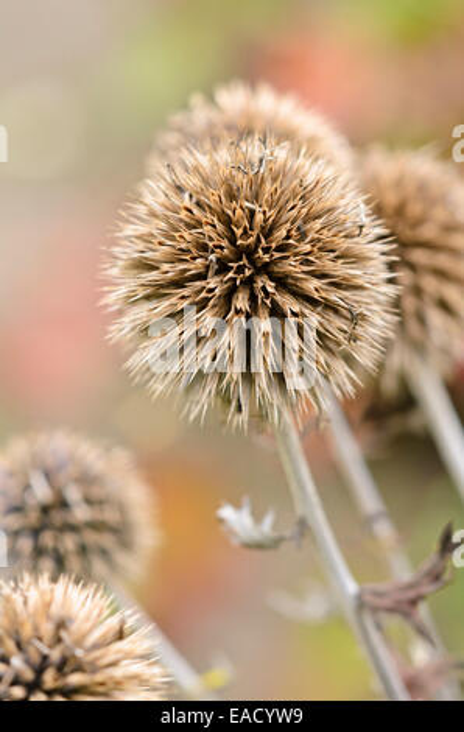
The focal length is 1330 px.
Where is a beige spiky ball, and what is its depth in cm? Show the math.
Pixel: (249, 276)
Edges: (122, 232), (390, 329)
Apparent size = √((390 − 122)² + (329 − 232)²) = 285 px
True size ≈ 3.9 cm
Distance from the camera = focal length × true size ÷ apparent size = 1330 × 3.9 ÷ 285 = 18.2 cm
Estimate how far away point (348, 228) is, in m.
0.18
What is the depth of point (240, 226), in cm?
18.0
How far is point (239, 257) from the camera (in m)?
0.18
